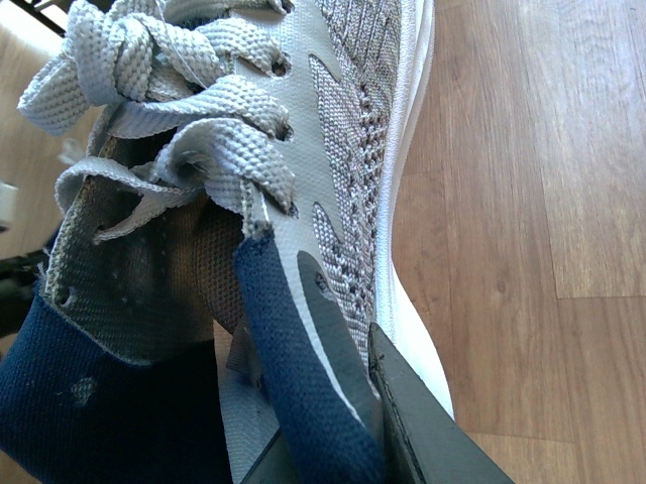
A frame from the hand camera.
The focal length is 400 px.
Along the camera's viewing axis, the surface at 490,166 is 19.7 in out.
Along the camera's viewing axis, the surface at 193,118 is 2.9 in out.
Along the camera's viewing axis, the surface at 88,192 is 3.3 in out.
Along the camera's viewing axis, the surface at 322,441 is 2.4 in out.
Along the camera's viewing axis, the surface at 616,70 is 18.1 in out.
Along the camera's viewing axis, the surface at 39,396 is 3.6 in out.
